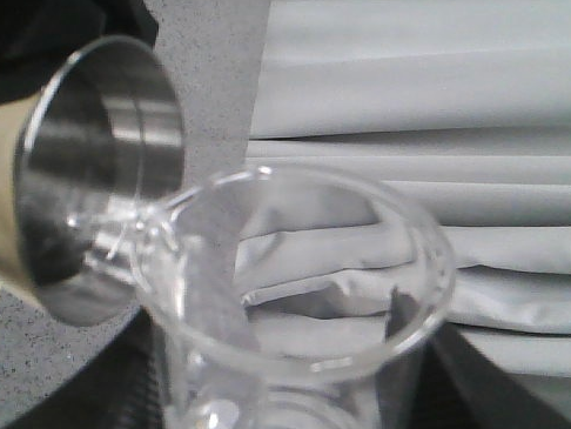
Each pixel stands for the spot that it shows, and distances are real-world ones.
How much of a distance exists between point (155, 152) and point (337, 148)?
1.760 ft

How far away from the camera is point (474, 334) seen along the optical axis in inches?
20.79

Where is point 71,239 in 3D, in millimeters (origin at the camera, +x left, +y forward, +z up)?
(40, 109, -5)

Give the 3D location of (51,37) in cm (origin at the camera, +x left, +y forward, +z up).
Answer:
(5.3, 12.9, 4.0)

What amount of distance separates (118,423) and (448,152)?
1.870 feet

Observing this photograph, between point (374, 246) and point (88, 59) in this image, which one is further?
point (374, 246)

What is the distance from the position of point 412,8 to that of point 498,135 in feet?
0.624

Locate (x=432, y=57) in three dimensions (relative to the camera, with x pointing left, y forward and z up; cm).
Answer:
(-16.1, 62.1, 17.2)

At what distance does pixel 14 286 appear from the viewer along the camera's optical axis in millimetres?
91

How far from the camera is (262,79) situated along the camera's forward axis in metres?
0.681

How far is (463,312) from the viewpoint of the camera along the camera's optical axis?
1.719 ft

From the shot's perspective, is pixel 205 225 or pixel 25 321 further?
pixel 25 321

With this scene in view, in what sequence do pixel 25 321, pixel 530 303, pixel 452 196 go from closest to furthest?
pixel 25 321, pixel 530 303, pixel 452 196

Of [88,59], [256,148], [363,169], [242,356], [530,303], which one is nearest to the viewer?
[242,356]

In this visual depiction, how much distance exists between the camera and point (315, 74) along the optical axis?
2.172 ft

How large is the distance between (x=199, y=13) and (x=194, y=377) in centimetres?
48.8

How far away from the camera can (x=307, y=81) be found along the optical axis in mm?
663

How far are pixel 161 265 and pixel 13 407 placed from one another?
11.38 inches

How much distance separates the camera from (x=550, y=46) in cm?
59.7

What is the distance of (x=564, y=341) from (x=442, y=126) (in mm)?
243

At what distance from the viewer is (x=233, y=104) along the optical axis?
0.612 meters

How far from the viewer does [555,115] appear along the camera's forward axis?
58.2 centimetres

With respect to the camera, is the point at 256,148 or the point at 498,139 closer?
the point at 498,139
